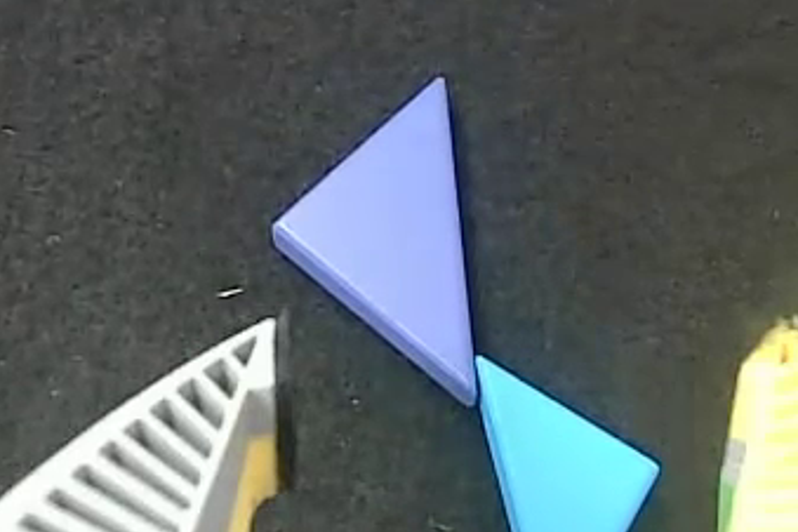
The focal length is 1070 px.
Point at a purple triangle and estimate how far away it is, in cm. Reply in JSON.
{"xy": [391, 236], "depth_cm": 19.6}
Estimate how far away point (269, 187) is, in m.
0.208
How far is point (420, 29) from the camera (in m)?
0.228
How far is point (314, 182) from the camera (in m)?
0.209
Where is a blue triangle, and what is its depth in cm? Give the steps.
Pixel: (563, 488)
Opposite edges: (504, 512), (657, 472)
Size in pixels = sqrt((657 - 504)^2 + (512 - 472)^2) = 158 px
Real size: about 2.5 cm
Distance from the camera = focal length * real size / size in pixels = 1070 * 2.5 / 158 = 16.9 cm
